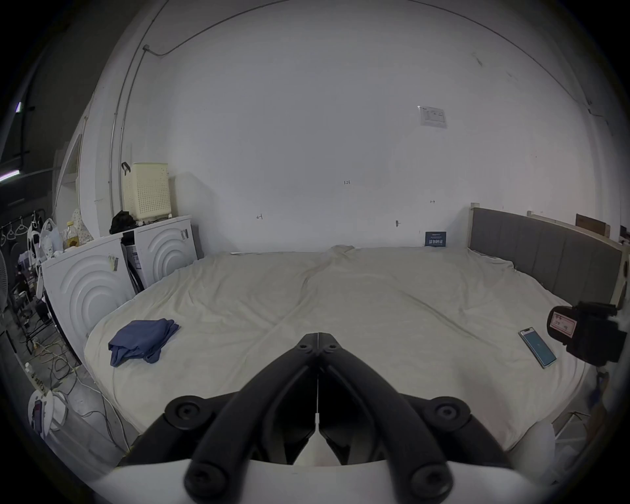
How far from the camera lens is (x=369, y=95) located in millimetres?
960

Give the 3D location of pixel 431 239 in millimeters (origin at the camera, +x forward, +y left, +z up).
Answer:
(1183, -843, 99)

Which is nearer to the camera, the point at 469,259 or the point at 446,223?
the point at 469,259

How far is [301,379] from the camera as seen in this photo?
0.07m

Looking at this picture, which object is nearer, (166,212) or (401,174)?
(401,174)

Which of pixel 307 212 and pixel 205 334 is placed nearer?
pixel 205 334

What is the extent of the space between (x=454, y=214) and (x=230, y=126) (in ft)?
6.01

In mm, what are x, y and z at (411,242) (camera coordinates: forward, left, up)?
(1219, -683, 74)

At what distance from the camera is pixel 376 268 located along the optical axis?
871 millimetres

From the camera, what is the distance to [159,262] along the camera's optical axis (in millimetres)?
967

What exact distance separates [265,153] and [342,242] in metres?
0.85

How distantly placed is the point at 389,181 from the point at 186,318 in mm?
1326

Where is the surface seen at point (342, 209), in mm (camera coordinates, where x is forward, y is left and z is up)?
(1231, -185, 289)

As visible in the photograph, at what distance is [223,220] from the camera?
4.552 feet

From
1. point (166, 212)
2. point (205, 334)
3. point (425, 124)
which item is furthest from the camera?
point (166, 212)

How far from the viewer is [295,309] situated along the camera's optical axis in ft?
1.93

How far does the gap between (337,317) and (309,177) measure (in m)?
0.97

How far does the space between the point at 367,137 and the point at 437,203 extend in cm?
66.1

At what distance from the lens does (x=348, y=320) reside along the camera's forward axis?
1.737 ft

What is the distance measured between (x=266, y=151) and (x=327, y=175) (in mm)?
478

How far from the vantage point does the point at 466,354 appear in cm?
32.0

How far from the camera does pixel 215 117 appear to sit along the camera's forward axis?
114.2 cm

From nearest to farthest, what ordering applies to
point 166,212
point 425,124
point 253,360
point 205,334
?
point 253,360
point 205,334
point 425,124
point 166,212
